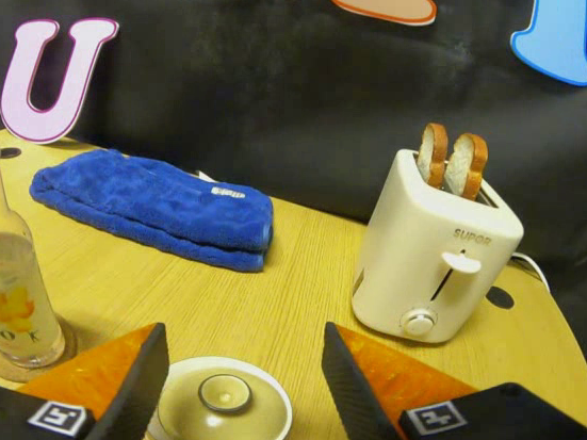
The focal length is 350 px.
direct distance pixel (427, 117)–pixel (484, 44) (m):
0.164
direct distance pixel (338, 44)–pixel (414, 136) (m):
0.197
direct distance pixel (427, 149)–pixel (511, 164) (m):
0.213
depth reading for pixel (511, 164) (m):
0.454
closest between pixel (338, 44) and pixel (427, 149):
pixel (427, 149)
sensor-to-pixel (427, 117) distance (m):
0.474
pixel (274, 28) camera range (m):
0.444
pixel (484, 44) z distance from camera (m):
0.387
